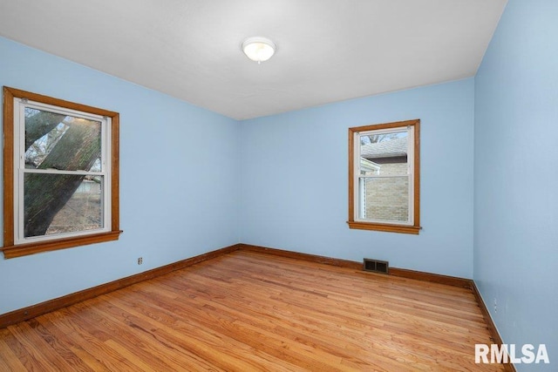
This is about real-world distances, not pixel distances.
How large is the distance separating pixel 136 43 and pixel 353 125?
3.06m

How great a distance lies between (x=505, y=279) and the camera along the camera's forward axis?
174 cm

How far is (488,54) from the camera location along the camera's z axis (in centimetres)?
230

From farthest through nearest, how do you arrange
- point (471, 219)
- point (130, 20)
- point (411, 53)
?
1. point (471, 219)
2. point (411, 53)
3. point (130, 20)

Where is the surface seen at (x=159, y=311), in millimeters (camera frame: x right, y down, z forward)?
(-1264, 1334, 2459)

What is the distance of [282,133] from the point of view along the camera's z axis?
4.54 metres

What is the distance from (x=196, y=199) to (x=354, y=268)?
2923 mm

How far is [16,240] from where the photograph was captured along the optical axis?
2275 mm

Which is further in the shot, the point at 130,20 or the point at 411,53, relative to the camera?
the point at 411,53

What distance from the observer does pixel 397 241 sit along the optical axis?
11.3ft

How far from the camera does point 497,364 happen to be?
1723 millimetres

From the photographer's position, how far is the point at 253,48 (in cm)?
225

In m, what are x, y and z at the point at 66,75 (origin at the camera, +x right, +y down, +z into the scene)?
(-2.38, -1.24, 2.60)

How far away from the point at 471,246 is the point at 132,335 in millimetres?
3983

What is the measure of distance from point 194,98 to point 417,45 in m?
3.13

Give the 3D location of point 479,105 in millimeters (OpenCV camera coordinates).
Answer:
(2330, -930, 2684)

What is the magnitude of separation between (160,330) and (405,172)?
3630 mm

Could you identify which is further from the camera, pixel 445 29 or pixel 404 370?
pixel 445 29

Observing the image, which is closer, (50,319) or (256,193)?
(50,319)

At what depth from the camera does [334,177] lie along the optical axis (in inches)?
156

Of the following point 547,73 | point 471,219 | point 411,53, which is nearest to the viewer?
point 547,73

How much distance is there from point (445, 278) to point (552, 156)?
8.58 feet

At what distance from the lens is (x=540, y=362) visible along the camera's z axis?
117 centimetres
